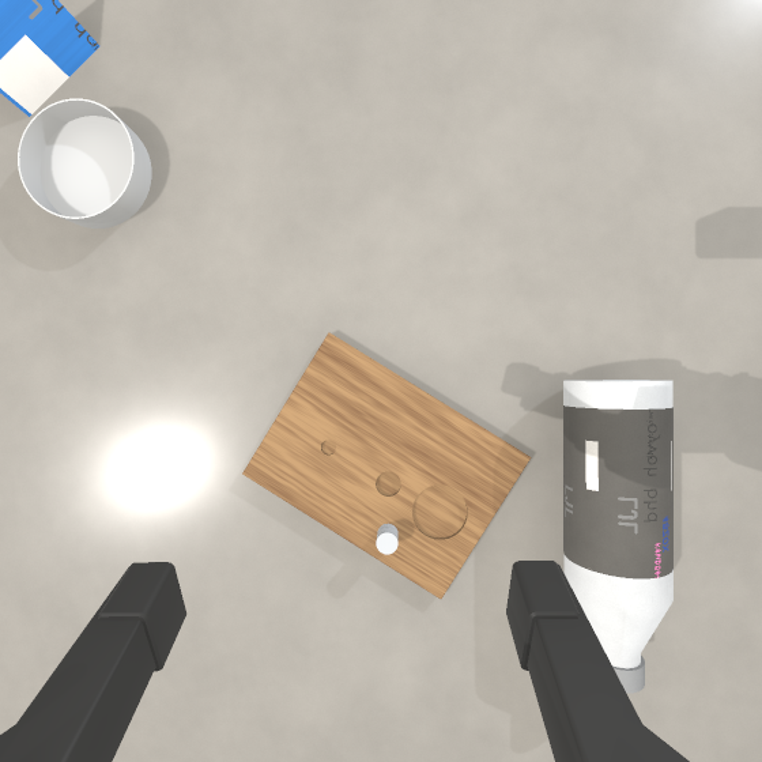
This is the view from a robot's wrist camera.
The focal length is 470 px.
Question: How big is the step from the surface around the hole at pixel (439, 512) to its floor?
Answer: about 0.4 cm

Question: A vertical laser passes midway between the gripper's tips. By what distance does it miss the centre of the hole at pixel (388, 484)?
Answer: about 2.2 cm

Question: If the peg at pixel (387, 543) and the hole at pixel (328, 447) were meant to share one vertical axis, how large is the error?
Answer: about 6.8 cm

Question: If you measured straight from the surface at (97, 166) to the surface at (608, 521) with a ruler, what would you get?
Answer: about 38.9 cm

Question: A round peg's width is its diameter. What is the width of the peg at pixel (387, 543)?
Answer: about 1.4 cm

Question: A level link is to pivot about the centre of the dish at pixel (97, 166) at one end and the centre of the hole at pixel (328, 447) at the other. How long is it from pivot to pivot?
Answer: about 24.4 cm

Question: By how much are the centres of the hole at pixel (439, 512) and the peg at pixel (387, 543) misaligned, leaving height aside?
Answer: about 3.7 cm

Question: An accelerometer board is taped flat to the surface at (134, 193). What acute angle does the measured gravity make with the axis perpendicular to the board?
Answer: about 88 deg

